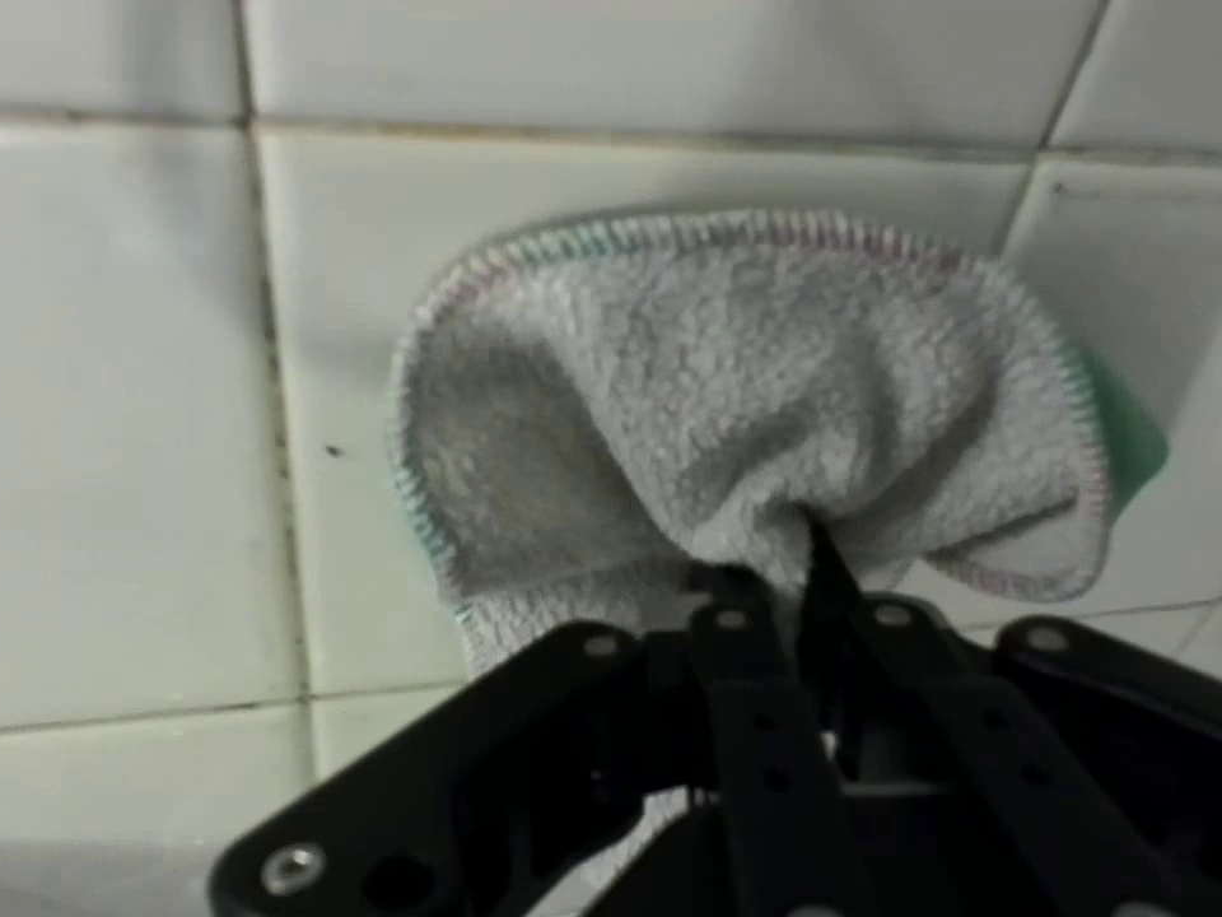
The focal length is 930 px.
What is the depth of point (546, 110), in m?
0.117
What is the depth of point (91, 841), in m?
0.190
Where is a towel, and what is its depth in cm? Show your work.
Position in the image: (770, 333)
Opposite edges: (749, 210), (798, 597)
Size in the image = √((798 − 749)² + (597 − 210)²) = 390 px
Real size ≈ 5.9 cm
Depth = focal length × real size ÷ size in the image = 930 × 5.9 ÷ 390 = 14.1 cm
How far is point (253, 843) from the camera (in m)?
0.087
